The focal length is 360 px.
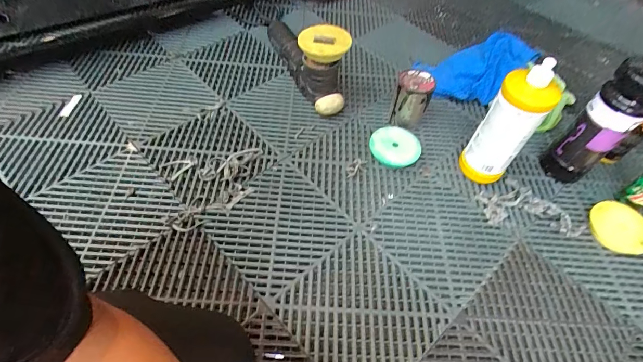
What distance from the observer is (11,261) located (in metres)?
0.24

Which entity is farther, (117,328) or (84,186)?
(84,186)

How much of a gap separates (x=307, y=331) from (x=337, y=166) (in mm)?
311

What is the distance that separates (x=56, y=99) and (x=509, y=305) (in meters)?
0.92

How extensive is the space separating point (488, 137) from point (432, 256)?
22.7cm

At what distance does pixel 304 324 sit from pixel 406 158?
35.0cm

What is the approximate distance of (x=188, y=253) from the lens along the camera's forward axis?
0.57 m

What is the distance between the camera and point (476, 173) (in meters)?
0.67

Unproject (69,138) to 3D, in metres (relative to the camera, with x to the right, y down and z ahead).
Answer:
(-0.476, -0.080, 0.683)

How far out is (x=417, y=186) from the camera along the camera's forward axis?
0.68 meters

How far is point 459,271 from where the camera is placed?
0.58m

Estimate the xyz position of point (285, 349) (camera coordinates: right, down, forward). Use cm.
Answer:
(-4.9, 22.8, 49.0)

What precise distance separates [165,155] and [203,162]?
0.08m

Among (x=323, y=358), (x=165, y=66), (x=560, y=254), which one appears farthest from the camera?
(x=165, y=66)

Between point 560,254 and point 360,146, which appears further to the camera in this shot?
point 360,146

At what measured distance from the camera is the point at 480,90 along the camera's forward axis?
0.82 m

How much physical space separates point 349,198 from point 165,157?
13.88 inches

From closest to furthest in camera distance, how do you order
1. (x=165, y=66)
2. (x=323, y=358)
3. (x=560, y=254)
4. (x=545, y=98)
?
(x=323, y=358) → (x=545, y=98) → (x=560, y=254) → (x=165, y=66)

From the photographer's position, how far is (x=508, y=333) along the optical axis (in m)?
0.53

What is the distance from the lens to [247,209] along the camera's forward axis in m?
0.62

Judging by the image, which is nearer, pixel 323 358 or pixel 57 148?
pixel 323 358

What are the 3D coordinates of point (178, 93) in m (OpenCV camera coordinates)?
(-0.309, -0.189, 0.782)

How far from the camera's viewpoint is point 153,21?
0.97m
